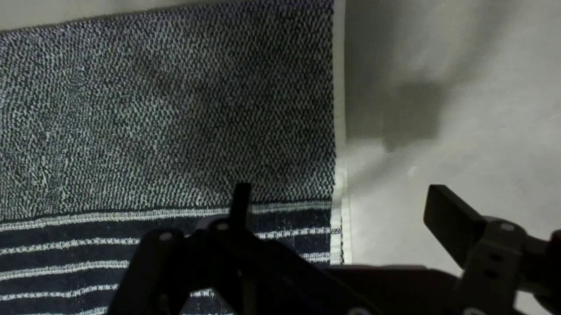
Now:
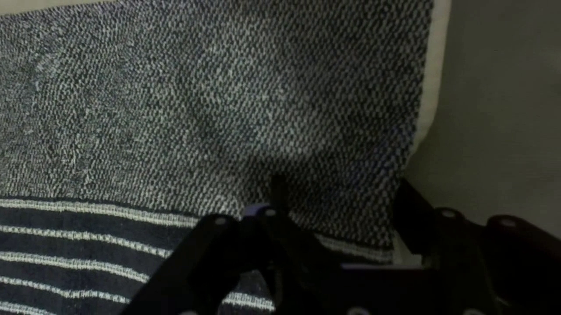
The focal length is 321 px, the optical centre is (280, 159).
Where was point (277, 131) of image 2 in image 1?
[232, 130]
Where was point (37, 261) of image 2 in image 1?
[28, 274]
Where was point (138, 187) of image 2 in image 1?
[120, 194]
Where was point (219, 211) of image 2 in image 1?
[195, 200]
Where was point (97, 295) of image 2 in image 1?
[97, 288]
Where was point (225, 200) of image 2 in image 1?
[200, 191]
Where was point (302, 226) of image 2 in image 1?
[263, 200]
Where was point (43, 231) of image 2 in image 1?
[27, 247]
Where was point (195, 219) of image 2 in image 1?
[177, 210]
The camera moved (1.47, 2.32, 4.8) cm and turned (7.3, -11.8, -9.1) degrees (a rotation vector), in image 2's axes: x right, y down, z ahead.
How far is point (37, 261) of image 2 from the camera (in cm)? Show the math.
Same point in image 1: (28, 274)
Lens distortion: small
Without the rotation = (28, 274) rotated by (-7.3, 11.8, 9.1) degrees = (97, 270)
Disparity in x = 97 − 37 = 60 px
Pixels from centre = 97 − 280 = -183 px
Depth = (focal length × move right − pixels from centre × move ahead) ÷ disparity = (321 × 1.47 − (-183) × 4.8) ÷ 60 = (471.87 − (-878.4)) ÷ 60 = 1350.27 ÷ 60 = 22.5 cm
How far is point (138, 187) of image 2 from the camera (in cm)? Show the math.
Same point in image 1: (120, 194)
Lens distortion: small
Without the rotation = (120, 194) rotated by (-7.3, 11.8, 9.1) degrees = (187, 212)
Disparity in x = 187 − 138 = 49 px
Pixels from centre = 187 − 280 = -93 px
Depth = (focal length × move right − pixels from centre × move ahead) ÷ disparity = (321 × 1.47 − (-93) × 4.8) ÷ 49 = (471.87 − (-446.4)) ÷ 49 = 918.27 ÷ 49 = 18.7 cm
